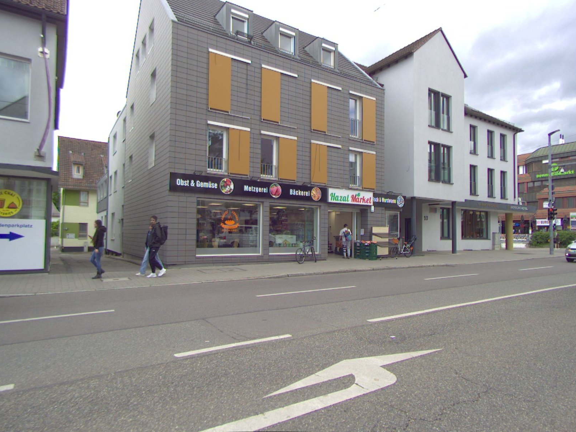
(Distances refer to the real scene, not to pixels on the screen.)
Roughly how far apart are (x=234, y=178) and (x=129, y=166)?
8662mm

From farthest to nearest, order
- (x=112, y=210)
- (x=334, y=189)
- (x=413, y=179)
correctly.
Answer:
(x=112, y=210)
(x=413, y=179)
(x=334, y=189)

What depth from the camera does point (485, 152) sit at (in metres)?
31.1

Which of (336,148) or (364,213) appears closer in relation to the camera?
(336,148)

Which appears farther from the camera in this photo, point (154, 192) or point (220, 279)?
point (154, 192)

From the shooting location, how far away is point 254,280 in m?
10.2

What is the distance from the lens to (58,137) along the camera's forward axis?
42096 millimetres

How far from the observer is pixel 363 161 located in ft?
61.4

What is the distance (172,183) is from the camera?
1285 centimetres

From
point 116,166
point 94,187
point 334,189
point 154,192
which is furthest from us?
point 94,187

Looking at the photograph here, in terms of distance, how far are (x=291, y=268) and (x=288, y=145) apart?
5.72 meters

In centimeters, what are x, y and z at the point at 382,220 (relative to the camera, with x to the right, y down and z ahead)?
(518, 23, 1974)

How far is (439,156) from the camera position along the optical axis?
22983 millimetres

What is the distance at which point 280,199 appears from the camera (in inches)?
622

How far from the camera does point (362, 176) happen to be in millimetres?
18702

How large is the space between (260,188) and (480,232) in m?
24.0

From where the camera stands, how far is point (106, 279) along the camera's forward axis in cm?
996

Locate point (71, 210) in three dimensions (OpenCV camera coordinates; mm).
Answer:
(-23908, -578, 37991)

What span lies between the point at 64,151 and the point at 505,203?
4600cm

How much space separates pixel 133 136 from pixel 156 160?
5223mm

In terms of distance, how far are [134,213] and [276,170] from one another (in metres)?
7.78

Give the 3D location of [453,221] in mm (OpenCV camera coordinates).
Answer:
(12684, 427, 27889)

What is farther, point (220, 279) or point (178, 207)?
point (178, 207)
